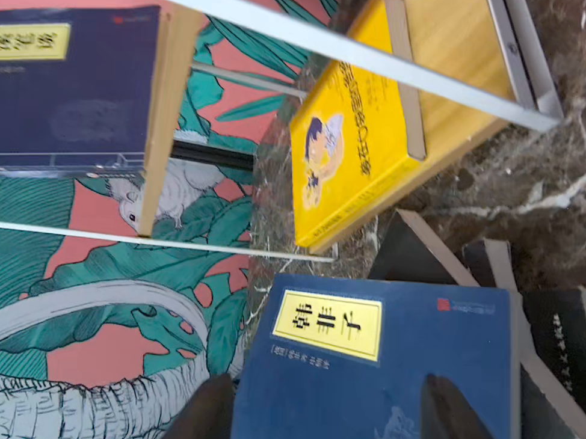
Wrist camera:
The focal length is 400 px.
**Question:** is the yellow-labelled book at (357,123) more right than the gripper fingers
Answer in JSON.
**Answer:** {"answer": true}

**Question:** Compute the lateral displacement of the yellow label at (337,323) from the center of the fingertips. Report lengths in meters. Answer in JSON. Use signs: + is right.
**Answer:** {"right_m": 0.008}

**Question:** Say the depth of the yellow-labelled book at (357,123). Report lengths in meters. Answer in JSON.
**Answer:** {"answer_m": 0.347}

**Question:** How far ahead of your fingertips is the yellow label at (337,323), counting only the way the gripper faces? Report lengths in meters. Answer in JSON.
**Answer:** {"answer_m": 0.124}

